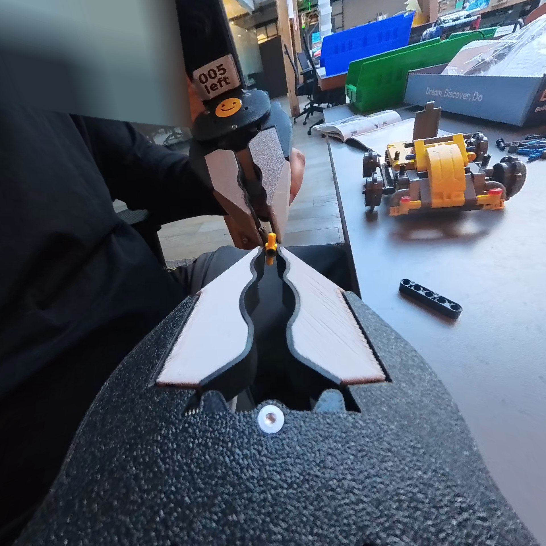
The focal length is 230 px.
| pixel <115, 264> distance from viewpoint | 23.7 cm |
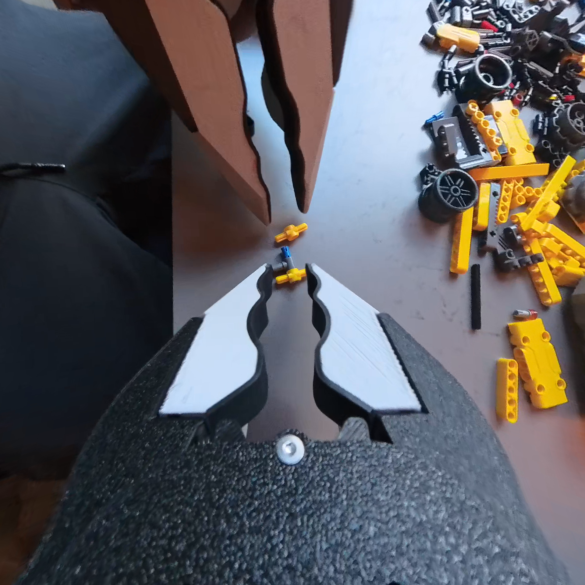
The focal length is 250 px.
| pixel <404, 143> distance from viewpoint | 19.0 cm |
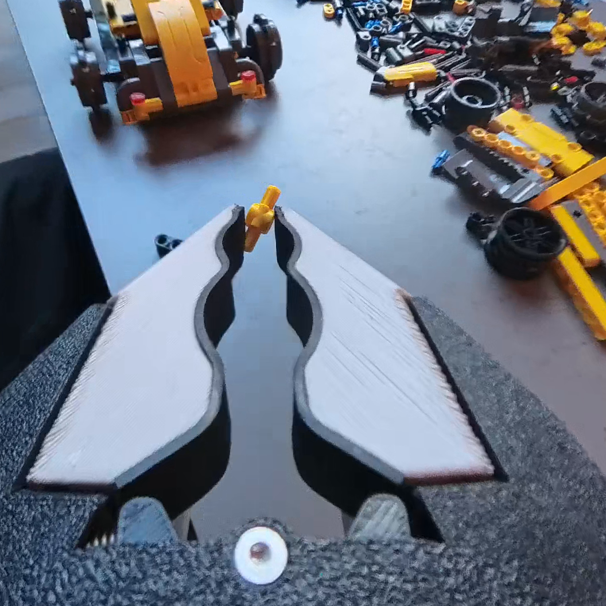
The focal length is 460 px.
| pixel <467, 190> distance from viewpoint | 26.3 cm |
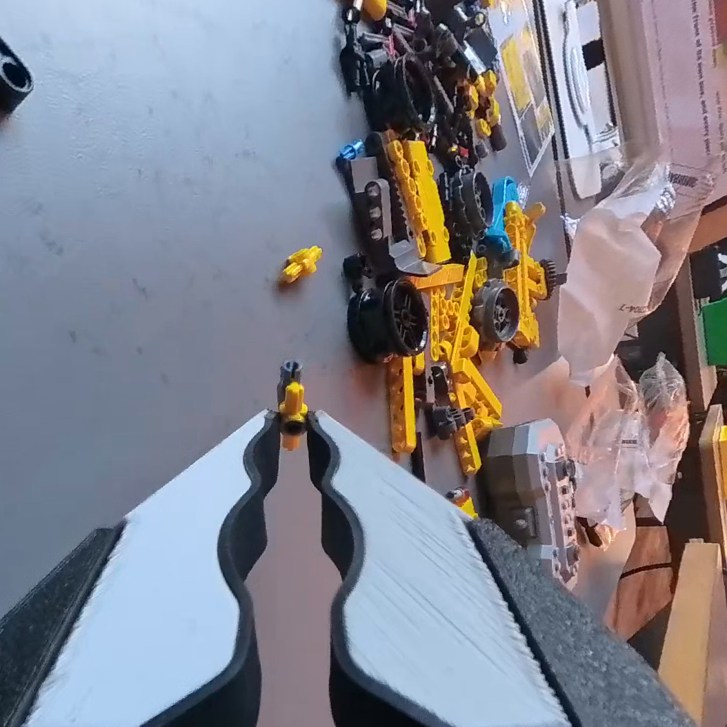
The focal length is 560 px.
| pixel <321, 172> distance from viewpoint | 23.4 cm |
